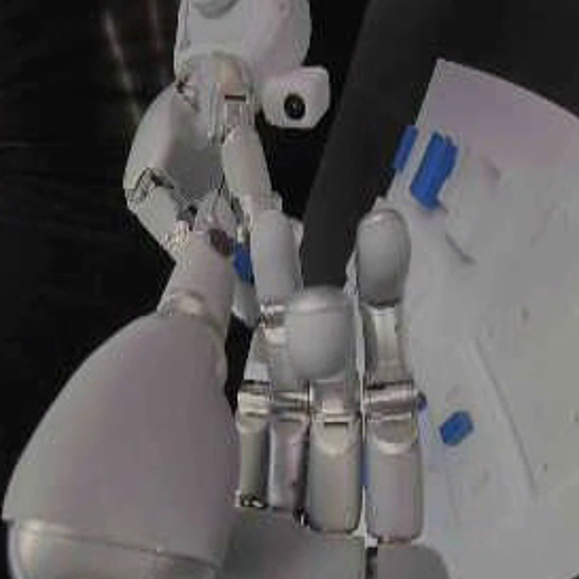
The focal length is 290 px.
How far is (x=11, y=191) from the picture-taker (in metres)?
0.909

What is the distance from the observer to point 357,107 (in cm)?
53.8

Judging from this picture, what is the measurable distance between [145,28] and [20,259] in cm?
83.7

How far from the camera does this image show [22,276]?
747 mm

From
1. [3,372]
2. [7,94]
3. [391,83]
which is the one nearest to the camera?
[391,83]

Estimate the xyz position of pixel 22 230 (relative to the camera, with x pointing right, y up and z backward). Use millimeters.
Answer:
(-1063, 241, -841)

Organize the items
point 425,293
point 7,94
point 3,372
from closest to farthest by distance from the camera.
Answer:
point 425,293 → point 3,372 → point 7,94

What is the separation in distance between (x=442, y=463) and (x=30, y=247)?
1.302m

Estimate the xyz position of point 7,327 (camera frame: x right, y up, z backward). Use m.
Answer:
(-0.900, -0.072, -0.633)

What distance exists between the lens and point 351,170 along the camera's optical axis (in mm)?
533

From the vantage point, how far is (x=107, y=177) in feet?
3.591

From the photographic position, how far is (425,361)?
0.873 ft

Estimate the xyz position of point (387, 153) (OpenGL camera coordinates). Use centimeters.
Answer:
(14.8, 15.9, -41.5)

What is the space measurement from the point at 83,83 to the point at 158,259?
26.48 inches

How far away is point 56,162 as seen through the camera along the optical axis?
3.255 feet

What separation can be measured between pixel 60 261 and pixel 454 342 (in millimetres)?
1178

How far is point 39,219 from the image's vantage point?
0.906m

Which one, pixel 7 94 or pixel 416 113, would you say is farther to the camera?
pixel 7 94

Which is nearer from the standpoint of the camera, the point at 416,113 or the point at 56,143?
the point at 416,113

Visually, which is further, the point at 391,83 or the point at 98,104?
the point at 98,104

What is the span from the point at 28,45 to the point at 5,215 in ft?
1.972

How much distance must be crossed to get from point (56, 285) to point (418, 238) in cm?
107.6

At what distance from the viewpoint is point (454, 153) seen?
0.843 feet
